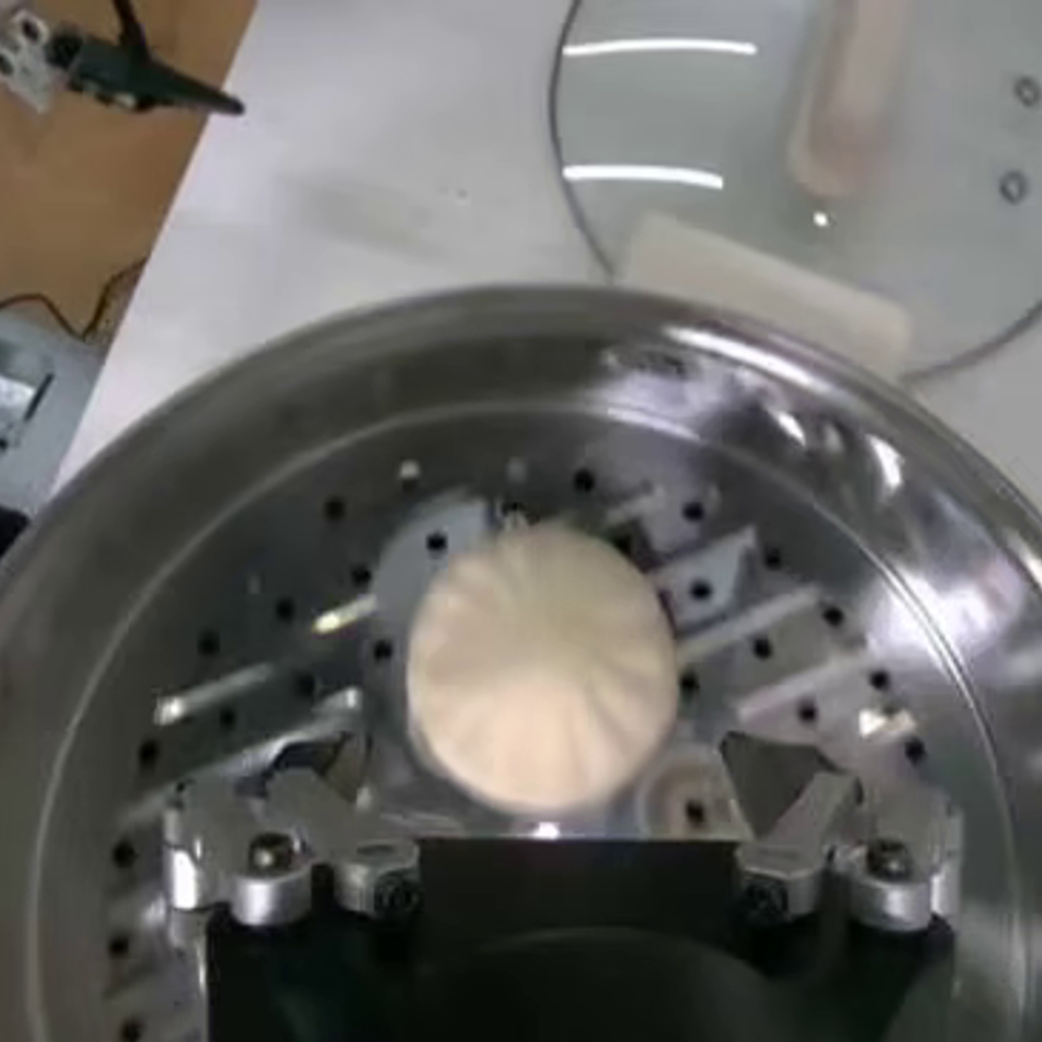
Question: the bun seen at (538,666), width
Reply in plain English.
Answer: Side to side, the width of the bun seen at (538,666) is about 0.07 m.

